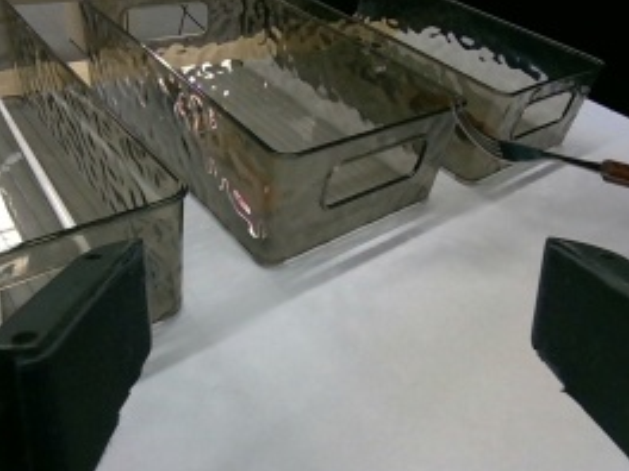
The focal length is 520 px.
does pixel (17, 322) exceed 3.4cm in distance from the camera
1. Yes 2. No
1

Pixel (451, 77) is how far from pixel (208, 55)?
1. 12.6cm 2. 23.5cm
2

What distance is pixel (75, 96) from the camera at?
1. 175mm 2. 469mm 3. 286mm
3

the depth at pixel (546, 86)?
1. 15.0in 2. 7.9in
1

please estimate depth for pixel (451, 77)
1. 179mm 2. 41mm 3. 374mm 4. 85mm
3

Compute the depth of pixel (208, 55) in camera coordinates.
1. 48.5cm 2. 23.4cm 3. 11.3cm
1

